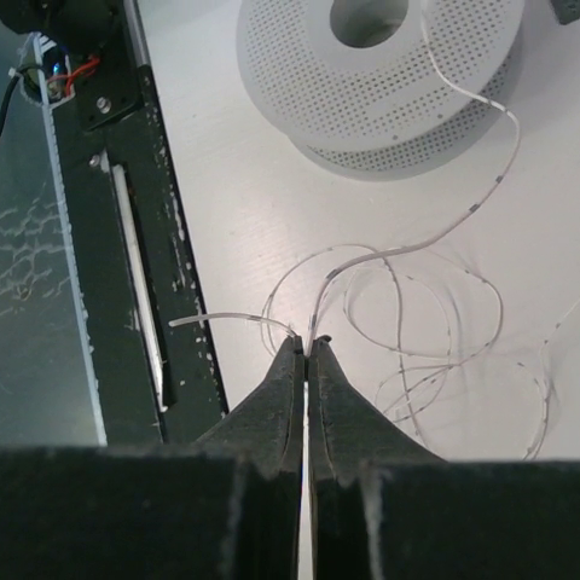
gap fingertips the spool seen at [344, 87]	25cm.
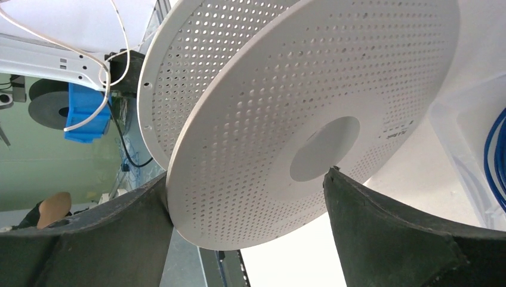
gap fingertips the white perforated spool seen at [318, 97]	6cm.
